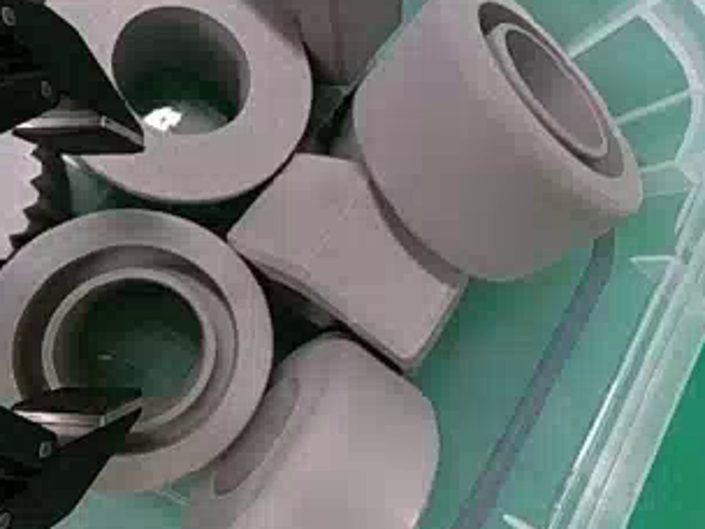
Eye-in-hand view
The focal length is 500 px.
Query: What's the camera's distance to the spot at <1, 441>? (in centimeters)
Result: Maybe 9.8 centimeters.
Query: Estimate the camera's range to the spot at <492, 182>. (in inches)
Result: Depth: 5.7 inches.
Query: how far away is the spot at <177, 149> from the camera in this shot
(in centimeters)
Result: The depth is 18.7 centimeters.
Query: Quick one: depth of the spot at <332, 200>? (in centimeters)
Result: I'd estimate 17.4 centimeters.
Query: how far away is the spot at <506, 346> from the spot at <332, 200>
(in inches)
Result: Around 3.4 inches, point to point.
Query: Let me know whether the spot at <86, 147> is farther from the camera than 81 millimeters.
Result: yes
